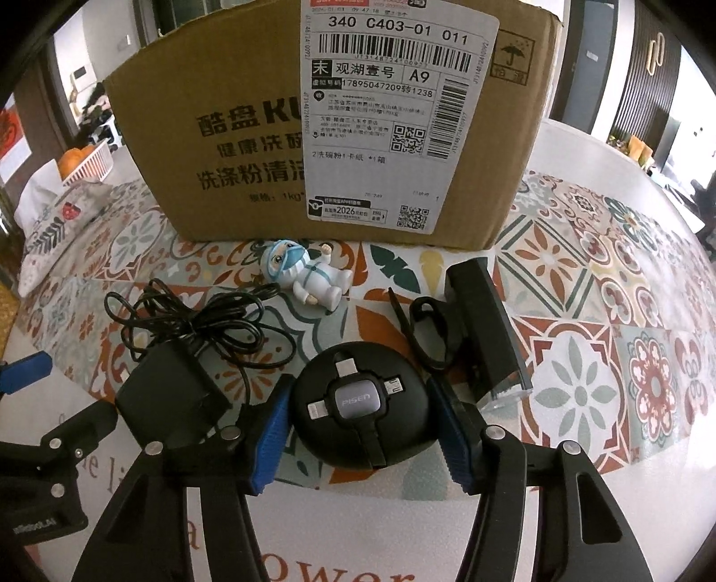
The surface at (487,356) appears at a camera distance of 0.103 metres.
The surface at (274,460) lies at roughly 0.079 metres from the camera.
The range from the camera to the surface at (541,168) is 0.242 metres.
